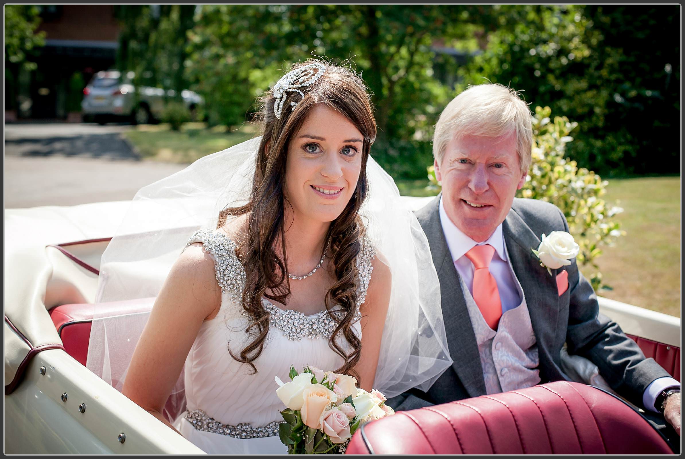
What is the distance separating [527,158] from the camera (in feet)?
7.33

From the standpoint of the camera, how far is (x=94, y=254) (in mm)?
2377

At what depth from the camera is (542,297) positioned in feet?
7.18

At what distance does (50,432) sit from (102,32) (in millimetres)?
23429

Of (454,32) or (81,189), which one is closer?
(81,189)

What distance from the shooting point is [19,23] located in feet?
40.8

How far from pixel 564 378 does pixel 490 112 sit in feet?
3.57

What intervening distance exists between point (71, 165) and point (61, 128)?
735 cm

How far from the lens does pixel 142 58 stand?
13125 millimetres

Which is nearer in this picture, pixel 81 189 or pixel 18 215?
pixel 18 215

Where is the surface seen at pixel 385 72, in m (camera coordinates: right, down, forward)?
(0.76, -2.74, 9.50)

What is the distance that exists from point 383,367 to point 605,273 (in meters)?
4.55

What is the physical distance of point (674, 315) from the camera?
16.3ft

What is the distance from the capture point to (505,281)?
7.36 ft

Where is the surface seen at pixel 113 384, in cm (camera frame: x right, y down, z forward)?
(-83, 56, 197)

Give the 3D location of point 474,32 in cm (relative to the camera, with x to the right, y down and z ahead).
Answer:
(261, -388, 1073)

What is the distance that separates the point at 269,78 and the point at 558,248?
1022cm

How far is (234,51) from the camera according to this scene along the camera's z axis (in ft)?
31.6

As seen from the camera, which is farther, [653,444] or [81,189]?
[81,189]

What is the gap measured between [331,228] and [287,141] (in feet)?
1.36

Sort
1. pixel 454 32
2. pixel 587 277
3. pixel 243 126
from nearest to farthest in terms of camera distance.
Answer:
1. pixel 243 126
2. pixel 587 277
3. pixel 454 32

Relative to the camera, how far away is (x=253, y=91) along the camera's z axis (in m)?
11.9

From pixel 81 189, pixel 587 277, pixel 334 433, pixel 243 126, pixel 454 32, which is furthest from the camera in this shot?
pixel 454 32
